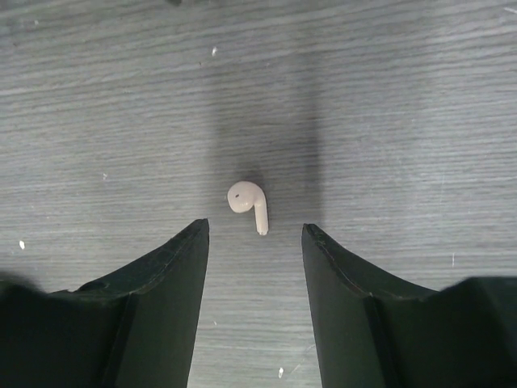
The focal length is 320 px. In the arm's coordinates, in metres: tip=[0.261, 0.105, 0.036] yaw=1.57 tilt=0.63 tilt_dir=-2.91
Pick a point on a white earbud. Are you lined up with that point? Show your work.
White earbud: at (245, 194)
Spot straight below the gripper: (260, 218)
Error right in the image ≈ -0.007 m
Error up in the image ≈ 0.015 m
Image right, in the arm's axes = (cos(yaw), sin(yaw)) = (cos(1.57), sin(1.57)) = (0.001, 1.000)
Image up, in the arm's axes = (-sin(yaw), cos(yaw)) = (-1.000, 0.001)
Move = error right × image right + error up × image up = -0.007 × (0.001, 1.000) + 0.015 × (-1.000, 0.001) = (-0.015, -0.007) m
Goal = tip + move = (0.261, 0.105) + (-0.015, -0.007) = (0.246, 0.098) m
Distance to move = √((-0.015)² + (-0.007)²) = 0.017 m
Lined up (within 0.02 m)? 0.017 < 0.02, so yes
